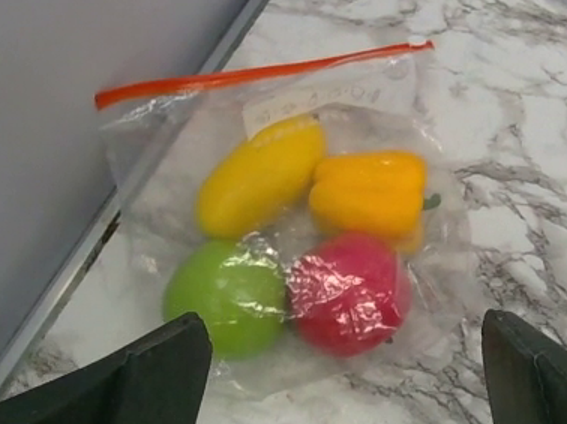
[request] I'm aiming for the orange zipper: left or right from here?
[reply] Left
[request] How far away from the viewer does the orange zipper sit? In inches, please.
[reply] 18.1 inches
